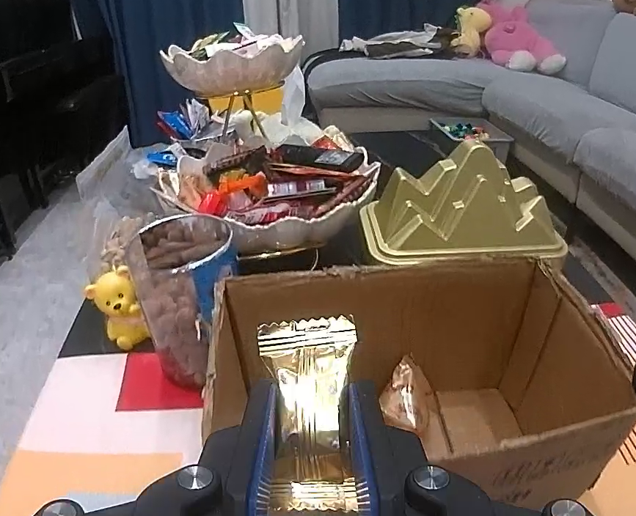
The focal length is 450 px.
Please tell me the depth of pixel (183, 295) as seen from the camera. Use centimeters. 35.3 cm.
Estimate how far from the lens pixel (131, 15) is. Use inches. 84.6 in.
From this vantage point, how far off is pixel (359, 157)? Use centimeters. 55.7 cm.
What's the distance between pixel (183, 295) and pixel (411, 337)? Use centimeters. 18.3 cm.
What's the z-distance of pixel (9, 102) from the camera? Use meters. 1.277 m.
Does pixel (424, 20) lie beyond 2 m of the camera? Yes.
